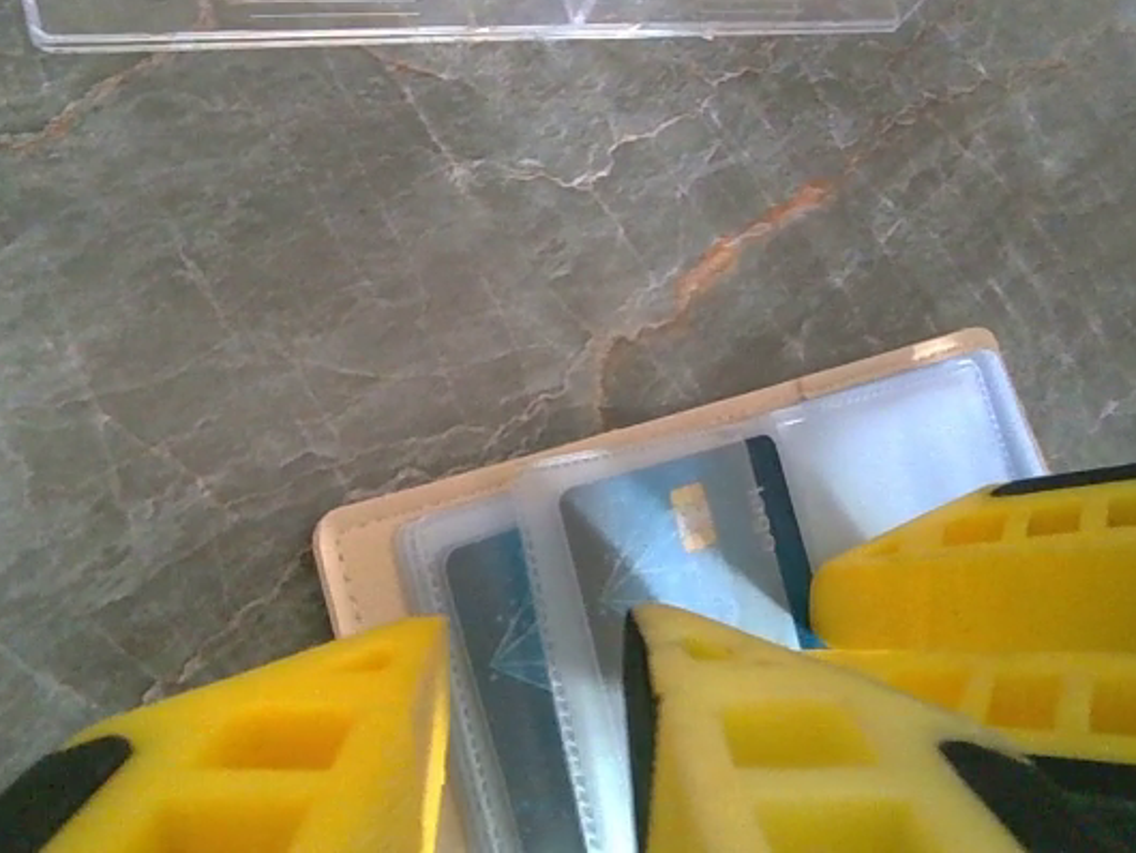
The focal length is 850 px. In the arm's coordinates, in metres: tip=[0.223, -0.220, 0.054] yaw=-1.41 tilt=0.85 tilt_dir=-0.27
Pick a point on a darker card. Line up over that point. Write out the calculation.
Darker card: pixel (491, 624)
Going straight down, the gripper lands at: (419, 638)
Gap right in the picture ≈ 0.009 m
Gap up in the picture ≈ 0.002 m
Picture right, in the arm's axes = (cos(yaw), sin(yaw)) = (cos(-1.41), sin(-1.41)) = (0.160, -0.987)
Picture up, in the arm's axes = (-sin(yaw), cos(yaw)) = (0.987, 0.160)
Move = gap right × picture right + gap up × picture up = 0.009 × (0.160, -0.987) + 0.002 × (0.987, 0.160) = (0.003, -0.009) m
New position = tip + move = (0.223, -0.220) + (0.003, -0.009) = (0.226, -0.229) m
Length of the move = √(0.003² + (-0.009)²) = 0.009 m
Lined up already (within 0.02 m)? 0.009 < 0.02, so yes
